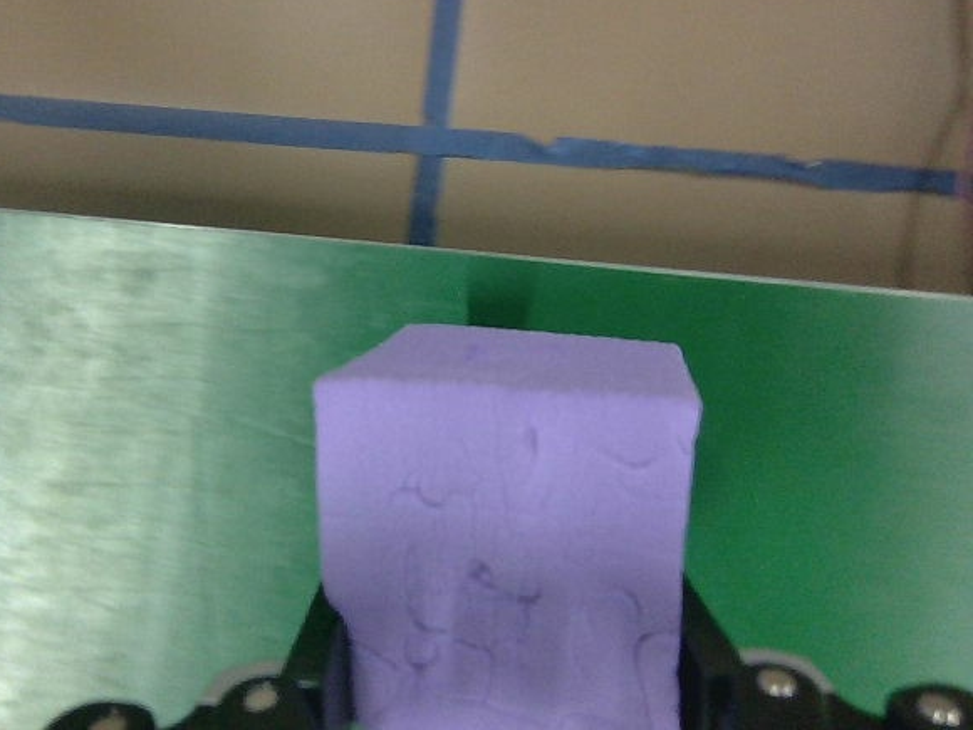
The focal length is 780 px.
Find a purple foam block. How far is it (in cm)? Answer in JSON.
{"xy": [505, 470], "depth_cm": 12.6}
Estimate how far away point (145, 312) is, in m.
0.21
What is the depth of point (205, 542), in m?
0.21
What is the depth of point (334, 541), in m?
0.13
